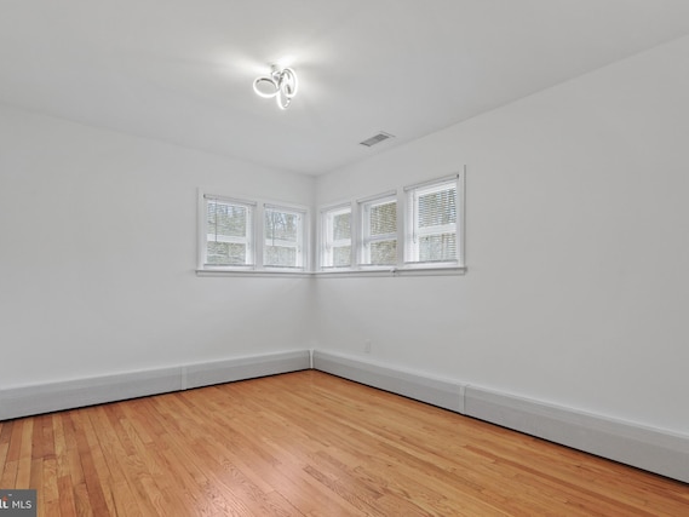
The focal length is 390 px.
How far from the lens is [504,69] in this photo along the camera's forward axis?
2.65 meters

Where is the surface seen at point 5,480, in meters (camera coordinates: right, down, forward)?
(-1.88, 1.23, 2.12)

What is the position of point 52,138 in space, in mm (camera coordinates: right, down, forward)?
(-2566, -1053, 3364)

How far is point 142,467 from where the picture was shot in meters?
2.27

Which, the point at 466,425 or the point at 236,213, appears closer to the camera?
the point at 466,425

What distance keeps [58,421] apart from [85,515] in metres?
1.61

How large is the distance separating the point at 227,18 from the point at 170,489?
2.58 meters

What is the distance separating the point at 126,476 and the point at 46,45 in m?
2.65

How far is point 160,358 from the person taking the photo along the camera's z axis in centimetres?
389

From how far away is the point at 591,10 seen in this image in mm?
2078

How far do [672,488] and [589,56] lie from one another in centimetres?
259

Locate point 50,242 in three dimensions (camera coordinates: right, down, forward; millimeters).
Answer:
(-2561, -137, 3328)

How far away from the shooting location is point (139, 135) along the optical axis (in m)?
3.79

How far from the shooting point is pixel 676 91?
2325mm

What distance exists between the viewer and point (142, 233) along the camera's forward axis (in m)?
3.83

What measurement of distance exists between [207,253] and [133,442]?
2.15 m

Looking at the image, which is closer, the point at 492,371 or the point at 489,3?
the point at 489,3

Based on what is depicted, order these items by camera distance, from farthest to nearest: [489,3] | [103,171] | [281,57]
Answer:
[103,171], [281,57], [489,3]

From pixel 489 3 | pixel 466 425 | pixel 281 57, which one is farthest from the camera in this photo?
pixel 466 425

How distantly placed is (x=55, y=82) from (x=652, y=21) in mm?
3900

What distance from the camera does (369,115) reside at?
3.39 metres

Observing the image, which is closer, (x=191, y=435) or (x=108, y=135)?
(x=191, y=435)

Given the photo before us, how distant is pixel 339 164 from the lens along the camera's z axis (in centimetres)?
475
